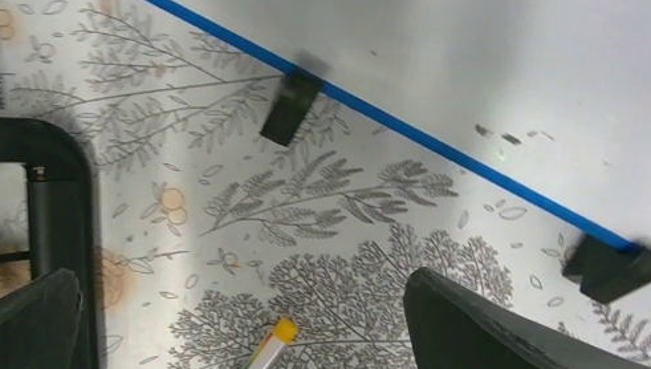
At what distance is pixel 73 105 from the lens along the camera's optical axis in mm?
241

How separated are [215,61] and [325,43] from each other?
47 millimetres

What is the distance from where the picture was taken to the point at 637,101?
26.1 centimetres

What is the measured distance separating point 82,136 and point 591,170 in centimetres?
22.0

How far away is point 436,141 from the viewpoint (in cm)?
25.5

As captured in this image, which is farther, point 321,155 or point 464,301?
point 321,155

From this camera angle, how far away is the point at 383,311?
0.26m

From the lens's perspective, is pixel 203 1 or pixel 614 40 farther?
pixel 614 40

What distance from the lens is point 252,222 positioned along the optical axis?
0.25 m

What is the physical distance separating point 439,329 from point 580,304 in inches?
6.54

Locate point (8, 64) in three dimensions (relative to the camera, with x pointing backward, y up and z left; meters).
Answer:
(-0.238, 0.053, 0.139)

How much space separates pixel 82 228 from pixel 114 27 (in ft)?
0.29

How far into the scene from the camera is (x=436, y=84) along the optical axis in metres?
0.25

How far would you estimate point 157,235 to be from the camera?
0.25m

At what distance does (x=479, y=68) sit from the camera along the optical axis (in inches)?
10.03

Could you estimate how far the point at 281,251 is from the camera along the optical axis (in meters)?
0.25

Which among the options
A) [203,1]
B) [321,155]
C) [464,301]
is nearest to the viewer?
[464,301]

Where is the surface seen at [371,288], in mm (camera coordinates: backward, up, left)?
(-256, -46, -20)

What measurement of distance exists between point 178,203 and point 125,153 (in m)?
0.03

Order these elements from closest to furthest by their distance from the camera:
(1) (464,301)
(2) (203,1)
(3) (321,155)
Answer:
(1) (464,301), (2) (203,1), (3) (321,155)

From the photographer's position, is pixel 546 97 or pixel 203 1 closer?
pixel 203 1

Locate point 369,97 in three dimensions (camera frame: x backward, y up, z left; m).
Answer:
(-0.251, 0.037, -0.018)

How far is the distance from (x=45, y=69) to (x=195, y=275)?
112 millimetres
